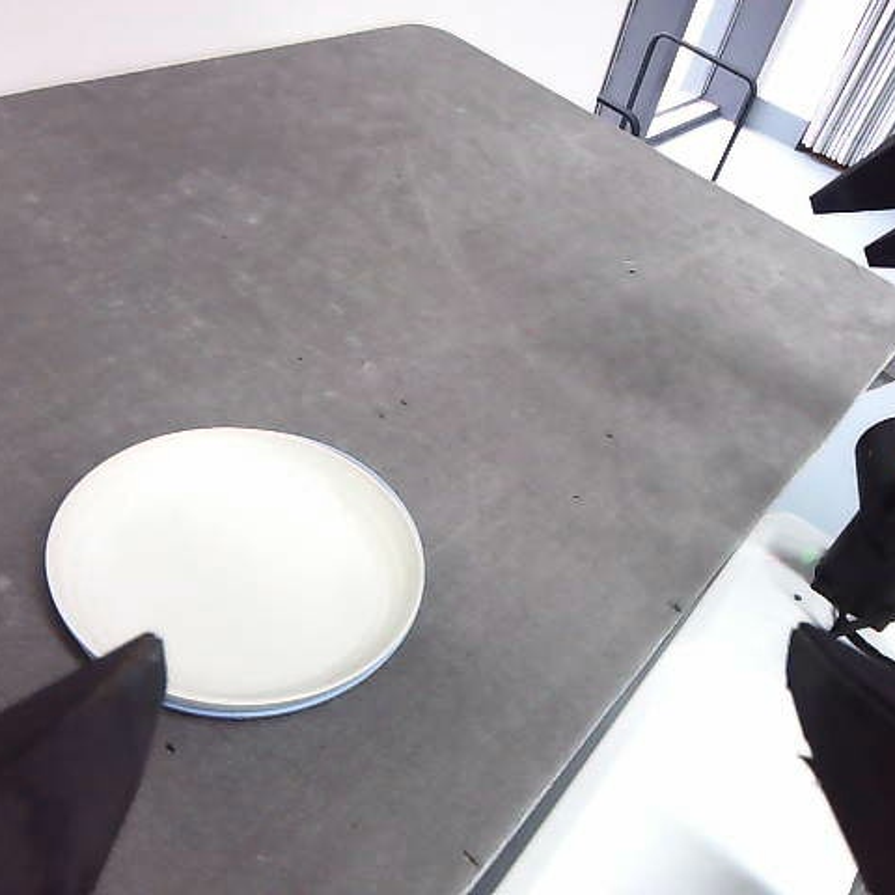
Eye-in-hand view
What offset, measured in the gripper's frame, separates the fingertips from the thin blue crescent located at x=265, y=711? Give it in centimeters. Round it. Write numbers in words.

Left: eleven centimetres, down: twenty-one centimetres, forward: twenty-six centimetres.

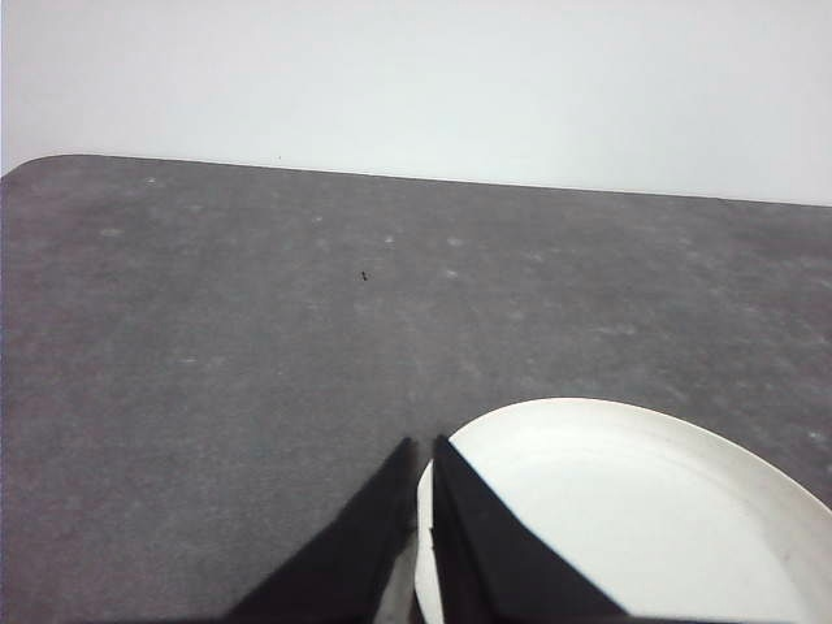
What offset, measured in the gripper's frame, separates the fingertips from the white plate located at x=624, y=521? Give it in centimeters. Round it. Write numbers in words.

Right: ten centimetres, down: thirteen centimetres, forward: thirteen centimetres.

